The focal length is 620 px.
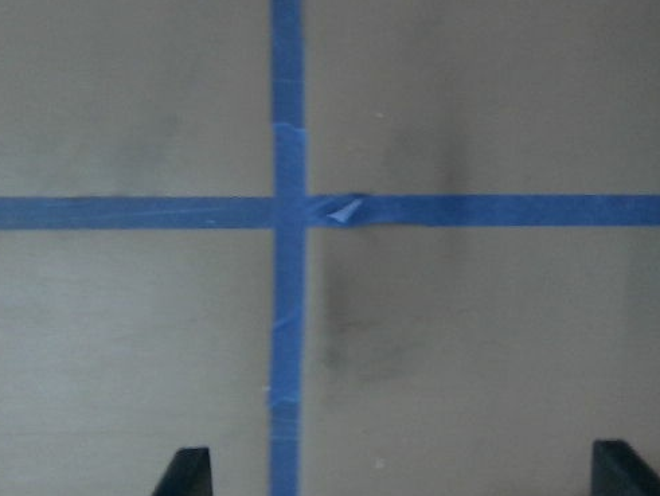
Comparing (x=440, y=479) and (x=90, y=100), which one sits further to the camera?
(x=440, y=479)

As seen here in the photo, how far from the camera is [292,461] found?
0.21m

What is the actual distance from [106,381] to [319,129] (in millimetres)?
105

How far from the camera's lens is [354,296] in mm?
199

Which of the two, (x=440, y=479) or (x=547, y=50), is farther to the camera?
(x=440, y=479)

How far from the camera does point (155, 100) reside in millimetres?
187

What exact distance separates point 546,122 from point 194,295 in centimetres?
12.2

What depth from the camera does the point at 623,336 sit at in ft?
0.66

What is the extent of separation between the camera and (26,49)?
184 millimetres

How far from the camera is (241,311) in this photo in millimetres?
199

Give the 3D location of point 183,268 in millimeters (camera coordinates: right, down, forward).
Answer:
(-46, 6, 196)

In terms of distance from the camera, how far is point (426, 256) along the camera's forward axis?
0.644 feet

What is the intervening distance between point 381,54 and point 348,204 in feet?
0.15

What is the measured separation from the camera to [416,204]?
0.19 metres

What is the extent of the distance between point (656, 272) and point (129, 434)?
0.18 m

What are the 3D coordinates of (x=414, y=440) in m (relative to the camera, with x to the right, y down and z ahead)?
(0.028, 0.064, 0.208)

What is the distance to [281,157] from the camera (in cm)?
19.0

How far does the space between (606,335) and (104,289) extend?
162 millimetres

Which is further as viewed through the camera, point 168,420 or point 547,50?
point 168,420

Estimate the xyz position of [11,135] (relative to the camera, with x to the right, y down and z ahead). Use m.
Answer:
(-0.095, -0.034, 0.188)

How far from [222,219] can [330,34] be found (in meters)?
0.07
